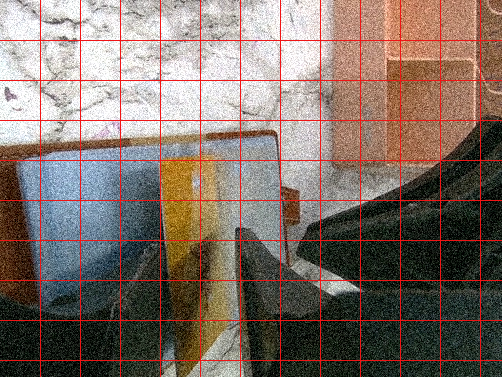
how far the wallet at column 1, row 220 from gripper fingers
Approximately 7.6 centimeters
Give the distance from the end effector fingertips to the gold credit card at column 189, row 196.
Approximately 2.3 centimeters
